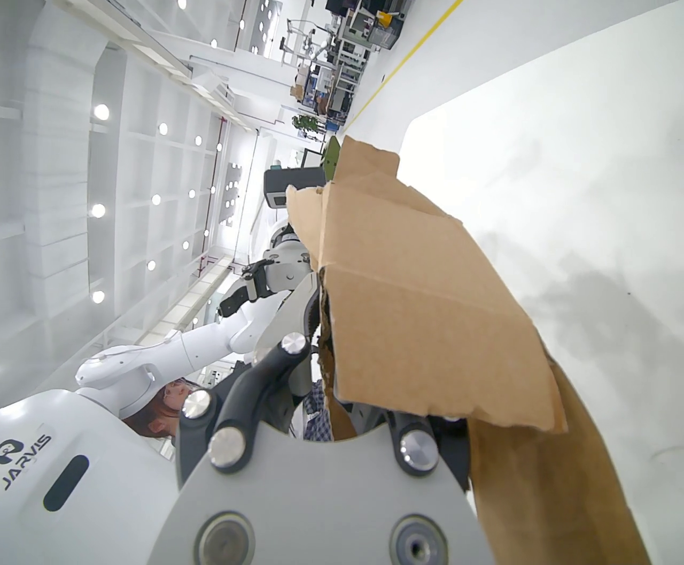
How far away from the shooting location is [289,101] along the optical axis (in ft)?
14.823

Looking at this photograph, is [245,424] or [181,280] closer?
[245,424]

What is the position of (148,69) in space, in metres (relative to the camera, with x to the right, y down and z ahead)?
(-3.207, -3.363, 3.977)

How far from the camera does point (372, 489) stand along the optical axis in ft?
0.165

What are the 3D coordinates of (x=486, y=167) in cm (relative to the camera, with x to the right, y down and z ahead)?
(19.8, -13.5, 33.0)

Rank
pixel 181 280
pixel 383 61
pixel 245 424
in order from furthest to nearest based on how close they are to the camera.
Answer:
1. pixel 181 280
2. pixel 383 61
3. pixel 245 424

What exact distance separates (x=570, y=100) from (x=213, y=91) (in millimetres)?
5881

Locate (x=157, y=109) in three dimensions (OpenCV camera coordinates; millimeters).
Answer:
(-3287, -2882, 4392)

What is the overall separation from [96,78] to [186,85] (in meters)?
1.601

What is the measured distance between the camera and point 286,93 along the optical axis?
14.569ft

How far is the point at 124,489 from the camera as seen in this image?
30.1cm

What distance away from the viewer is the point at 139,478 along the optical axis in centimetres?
32.4

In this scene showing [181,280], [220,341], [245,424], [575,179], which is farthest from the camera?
[181,280]

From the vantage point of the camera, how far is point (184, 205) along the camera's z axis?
18.758 ft

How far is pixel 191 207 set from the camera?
5926 millimetres

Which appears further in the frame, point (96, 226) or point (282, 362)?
point (96, 226)

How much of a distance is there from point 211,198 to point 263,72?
334.3 cm

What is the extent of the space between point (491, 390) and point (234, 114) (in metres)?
7.007

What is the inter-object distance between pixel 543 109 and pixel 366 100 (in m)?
4.019

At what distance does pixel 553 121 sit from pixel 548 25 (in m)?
1.189

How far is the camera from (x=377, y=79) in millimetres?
3279

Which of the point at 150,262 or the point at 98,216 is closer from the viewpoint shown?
the point at 98,216

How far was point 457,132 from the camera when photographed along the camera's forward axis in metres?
0.411
